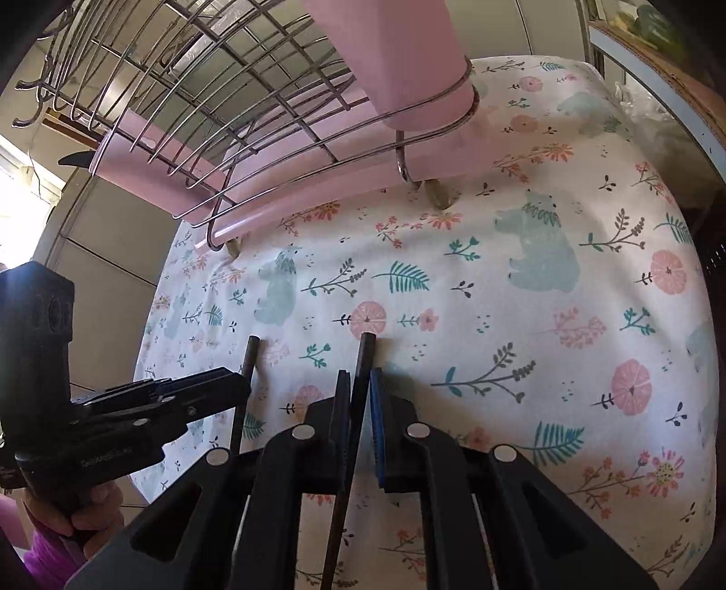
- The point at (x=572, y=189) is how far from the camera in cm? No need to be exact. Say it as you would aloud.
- eleven centimetres
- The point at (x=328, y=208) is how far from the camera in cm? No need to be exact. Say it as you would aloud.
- nineteen centimetres
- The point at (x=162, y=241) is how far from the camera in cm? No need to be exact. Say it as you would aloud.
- seventy-one centimetres
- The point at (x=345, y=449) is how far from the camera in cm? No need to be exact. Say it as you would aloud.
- eight centimetres
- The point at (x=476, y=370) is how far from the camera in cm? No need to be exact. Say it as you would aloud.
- eleven centimetres
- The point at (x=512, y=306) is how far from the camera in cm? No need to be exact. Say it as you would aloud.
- eleven centimetres
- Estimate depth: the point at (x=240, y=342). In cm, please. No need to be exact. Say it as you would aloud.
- nineteen centimetres
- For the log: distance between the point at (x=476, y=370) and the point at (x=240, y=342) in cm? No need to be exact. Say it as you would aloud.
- sixteen centimetres
